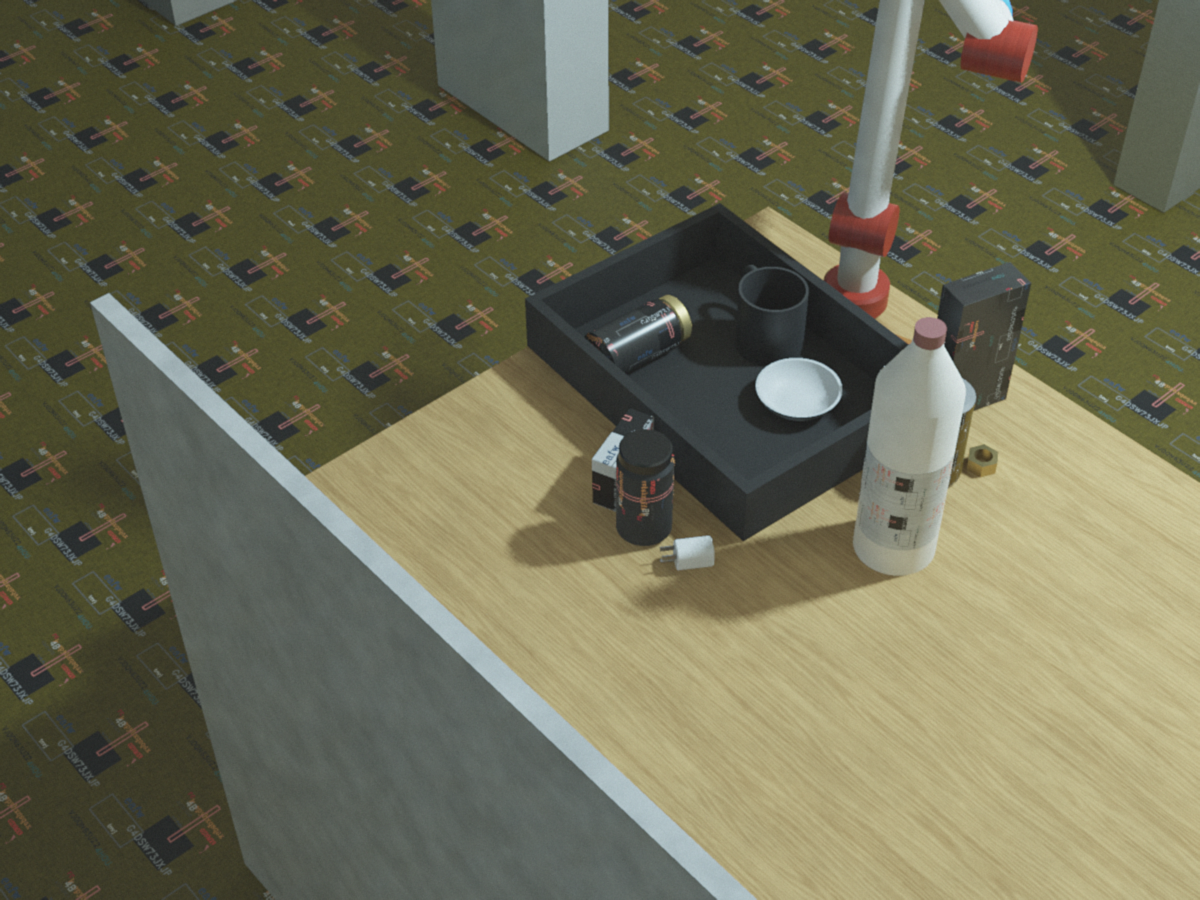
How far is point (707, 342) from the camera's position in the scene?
84.14 inches

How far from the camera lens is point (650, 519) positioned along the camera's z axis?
1.874m

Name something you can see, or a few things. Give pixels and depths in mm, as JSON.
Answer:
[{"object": "nut", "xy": [982, 455], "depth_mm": 1995}, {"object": "jar", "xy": [643, 333], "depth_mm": 2066}]

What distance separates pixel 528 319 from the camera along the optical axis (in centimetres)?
210.3

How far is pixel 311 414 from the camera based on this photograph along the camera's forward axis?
2956mm

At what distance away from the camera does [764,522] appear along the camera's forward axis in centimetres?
191.9

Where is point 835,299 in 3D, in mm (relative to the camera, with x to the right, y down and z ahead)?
(277, -177, 2081)

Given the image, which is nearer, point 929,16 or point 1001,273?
point 1001,273

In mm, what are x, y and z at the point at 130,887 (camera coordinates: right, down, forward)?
(-617, 575, 2329)

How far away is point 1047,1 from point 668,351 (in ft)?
6.961

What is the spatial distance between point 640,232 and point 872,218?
1251 millimetres

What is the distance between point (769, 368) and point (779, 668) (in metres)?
0.419

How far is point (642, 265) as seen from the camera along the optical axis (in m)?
2.166

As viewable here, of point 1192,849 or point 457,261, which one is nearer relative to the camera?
point 1192,849

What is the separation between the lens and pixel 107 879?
92.04 inches

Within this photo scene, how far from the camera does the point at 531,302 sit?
2081mm

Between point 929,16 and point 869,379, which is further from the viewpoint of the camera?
point 929,16

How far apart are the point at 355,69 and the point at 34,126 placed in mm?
654
